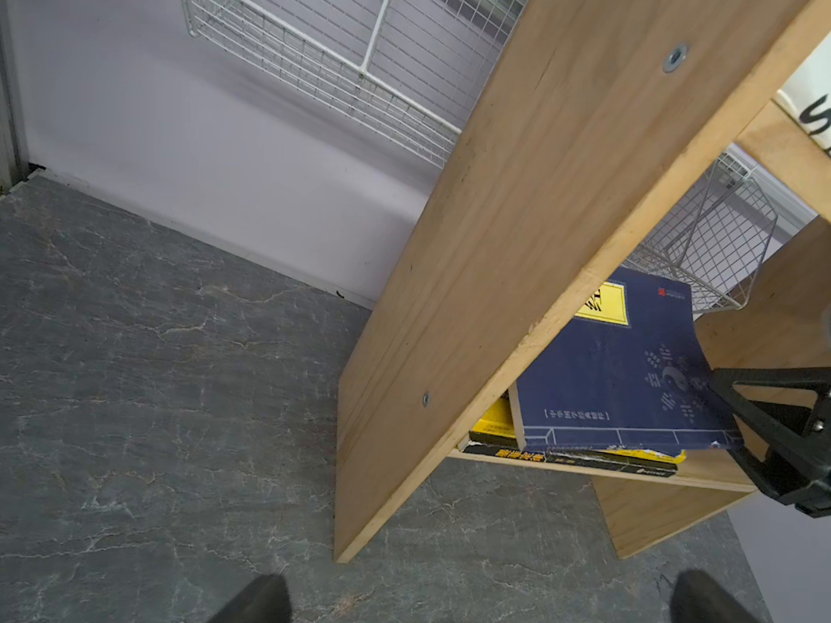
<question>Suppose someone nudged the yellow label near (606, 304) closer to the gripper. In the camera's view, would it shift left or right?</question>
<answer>left</answer>
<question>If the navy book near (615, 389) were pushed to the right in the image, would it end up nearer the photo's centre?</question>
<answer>no</answer>
